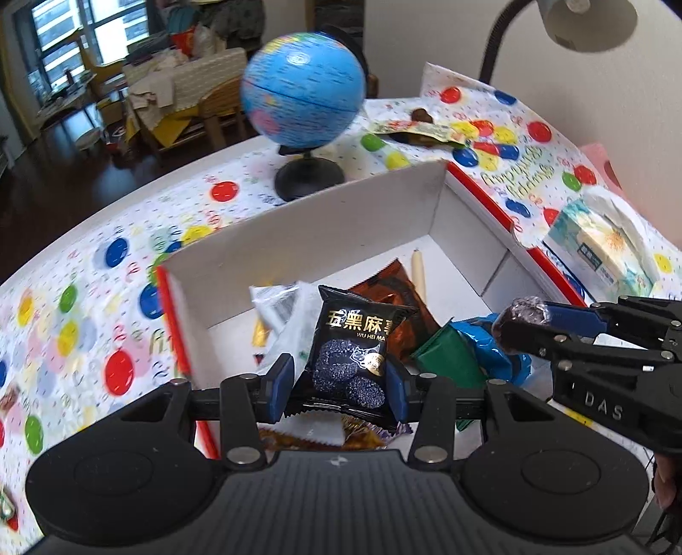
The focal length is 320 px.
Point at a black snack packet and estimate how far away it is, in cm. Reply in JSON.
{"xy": [344, 369], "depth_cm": 13.6}
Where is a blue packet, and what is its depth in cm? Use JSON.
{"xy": [512, 369], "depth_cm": 22.9}
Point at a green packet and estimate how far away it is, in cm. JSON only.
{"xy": [446, 353], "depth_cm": 25.6}
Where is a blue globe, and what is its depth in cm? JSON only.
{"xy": [304, 83], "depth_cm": 25.5}
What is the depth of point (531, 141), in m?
0.438
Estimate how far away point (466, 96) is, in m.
0.477
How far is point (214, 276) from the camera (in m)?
0.251
